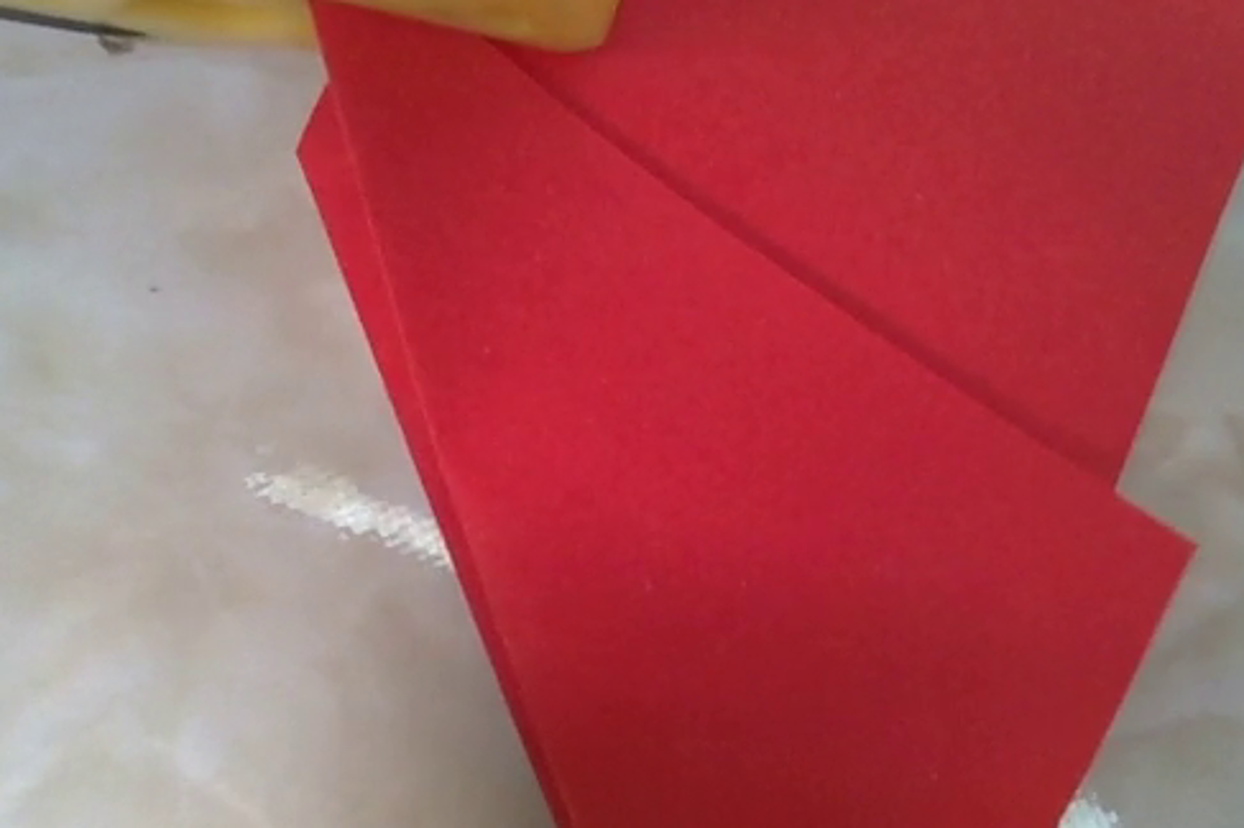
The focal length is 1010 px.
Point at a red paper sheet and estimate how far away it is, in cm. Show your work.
Position in the image: (816, 627)
Opposite edges: (482, 627), (1000, 422)
Span in the image = √((1000 − 482)² + (627 − 422)²) = 557 px
True span ≈ 5.8 cm
Depth = focal length × true span ÷ span in the image = 1010 × 5.8 ÷ 557 = 10.5 cm
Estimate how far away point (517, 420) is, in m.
0.102
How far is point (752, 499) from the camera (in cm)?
10.4
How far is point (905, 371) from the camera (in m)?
0.105
